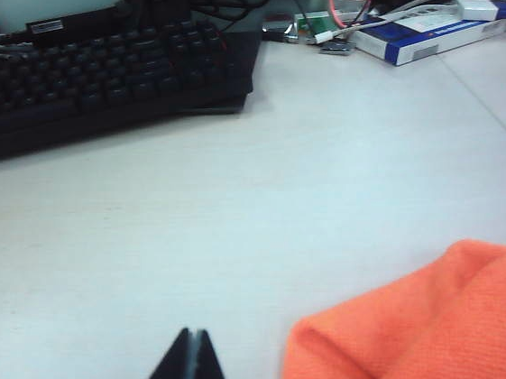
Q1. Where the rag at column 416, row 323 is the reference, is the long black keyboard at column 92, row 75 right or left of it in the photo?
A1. left

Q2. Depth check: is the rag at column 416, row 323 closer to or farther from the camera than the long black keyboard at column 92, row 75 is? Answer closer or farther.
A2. closer

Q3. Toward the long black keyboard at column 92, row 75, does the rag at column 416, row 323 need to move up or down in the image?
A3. up

